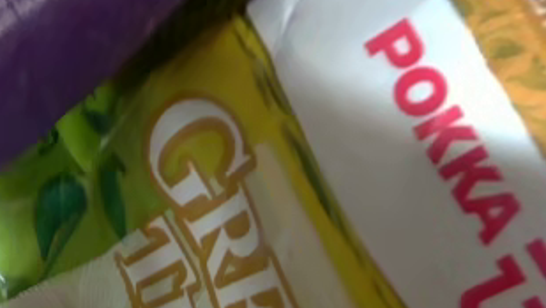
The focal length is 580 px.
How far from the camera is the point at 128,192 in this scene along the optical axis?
7.3 cm

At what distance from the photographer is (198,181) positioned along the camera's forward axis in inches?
2.68

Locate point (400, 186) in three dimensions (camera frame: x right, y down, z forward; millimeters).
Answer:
(13, 3, 60)

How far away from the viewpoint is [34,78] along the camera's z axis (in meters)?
0.060

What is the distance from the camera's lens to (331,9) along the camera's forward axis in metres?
0.061

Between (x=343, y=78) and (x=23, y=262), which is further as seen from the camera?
(x=23, y=262)

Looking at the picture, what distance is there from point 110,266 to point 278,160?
29mm

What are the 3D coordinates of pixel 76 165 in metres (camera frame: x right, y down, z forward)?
(-0.028, 0.002, 0.079)

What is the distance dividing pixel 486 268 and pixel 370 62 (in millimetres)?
23

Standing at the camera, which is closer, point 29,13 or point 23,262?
point 29,13

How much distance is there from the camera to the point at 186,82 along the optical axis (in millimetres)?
67

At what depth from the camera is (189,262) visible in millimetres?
70

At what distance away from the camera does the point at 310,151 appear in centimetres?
6.2

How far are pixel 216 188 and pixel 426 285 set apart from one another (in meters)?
0.025

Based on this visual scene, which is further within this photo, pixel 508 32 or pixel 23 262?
pixel 23 262

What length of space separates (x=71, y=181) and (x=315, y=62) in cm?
4.0

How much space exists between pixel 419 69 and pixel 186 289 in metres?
0.037

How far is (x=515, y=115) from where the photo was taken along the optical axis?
5.7 centimetres

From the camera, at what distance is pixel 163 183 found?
0.070m

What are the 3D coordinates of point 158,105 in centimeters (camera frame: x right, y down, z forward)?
(-1.4, -0.6, 6.9)

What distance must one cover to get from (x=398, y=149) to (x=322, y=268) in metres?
0.015
